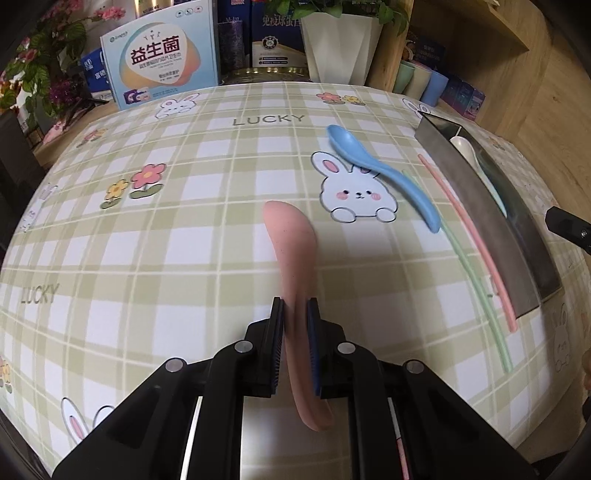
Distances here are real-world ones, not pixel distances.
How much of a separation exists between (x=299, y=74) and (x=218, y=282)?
0.572 m

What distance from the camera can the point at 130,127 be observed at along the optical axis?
0.850ft

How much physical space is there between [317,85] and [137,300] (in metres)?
0.433

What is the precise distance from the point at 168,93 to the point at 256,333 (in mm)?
556

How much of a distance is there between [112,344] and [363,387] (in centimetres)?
15.3

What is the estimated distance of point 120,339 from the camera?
10.9cm

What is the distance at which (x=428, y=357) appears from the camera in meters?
0.116

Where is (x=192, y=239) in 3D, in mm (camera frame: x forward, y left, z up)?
(155, 74, 4)

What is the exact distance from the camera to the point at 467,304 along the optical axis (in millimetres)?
137

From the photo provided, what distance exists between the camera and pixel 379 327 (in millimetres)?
128

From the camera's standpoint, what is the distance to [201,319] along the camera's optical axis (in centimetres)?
12.4

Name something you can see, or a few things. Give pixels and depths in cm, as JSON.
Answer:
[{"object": "worktop", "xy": [147, 229], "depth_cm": 15.7}, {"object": "pink spoon", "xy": [291, 236], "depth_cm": 15.0}]

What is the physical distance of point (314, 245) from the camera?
0.153 meters

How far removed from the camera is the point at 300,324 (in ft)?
0.395

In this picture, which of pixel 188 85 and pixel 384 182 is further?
pixel 188 85

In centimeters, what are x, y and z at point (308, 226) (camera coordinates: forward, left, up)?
(16.1, -1.0, 1.3)

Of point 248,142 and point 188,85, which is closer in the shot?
point 248,142
